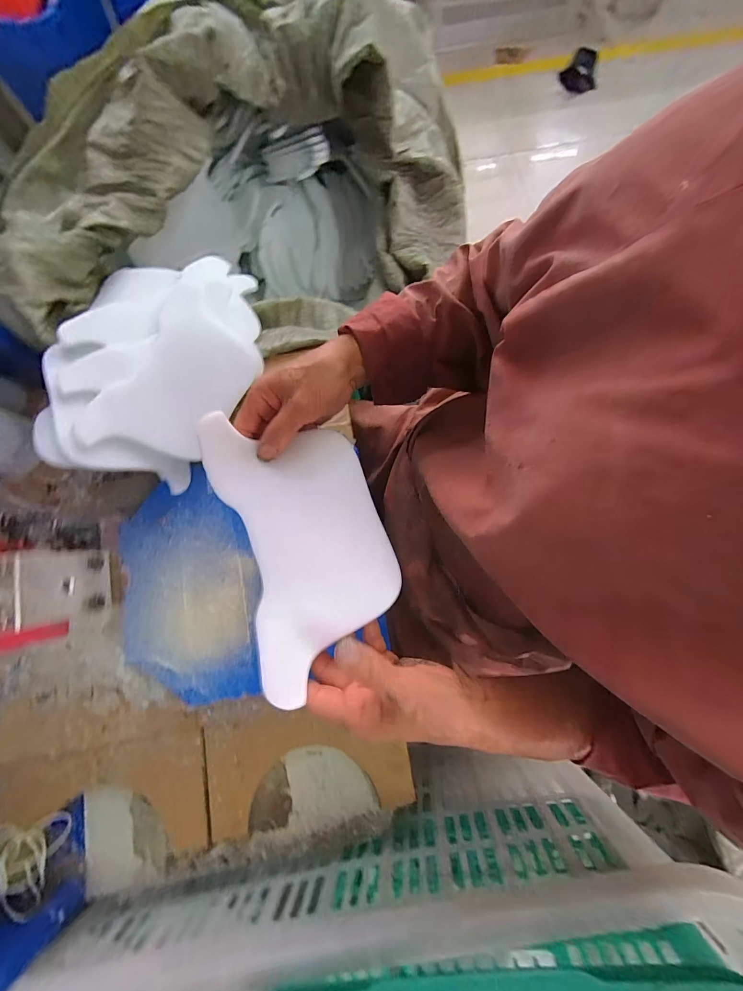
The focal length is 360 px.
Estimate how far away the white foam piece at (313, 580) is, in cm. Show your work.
Edges: (217, 412), (296, 710)
Physical span ≈ 26.7 cm
Apparent span = sqrt((296 - 217)^2 + (710 - 412)^2) = 308 px
Distance = focal length * physical span / apparent span = 360 * 26.7 / 308 = 31.2 cm
